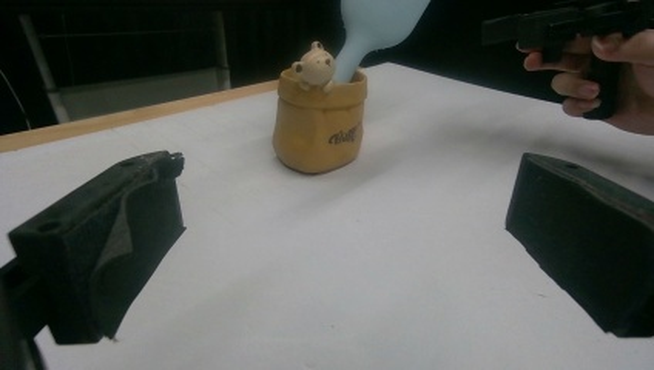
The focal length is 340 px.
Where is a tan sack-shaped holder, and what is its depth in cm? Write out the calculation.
Position in the image: (318, 127)
Opposite edges: (276, 117), (361, 125)
Size in the image = √((361 − 276)² + (125 − 117)²) = 85 px
Real size ≈ 7.3 cm
Distance = focal length × real size ÷ size in the image = 340 × 7.3 ÷ 85 = 29.2 cm
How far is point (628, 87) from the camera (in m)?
0.302
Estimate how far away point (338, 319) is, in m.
0.170
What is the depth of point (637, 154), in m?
0.372
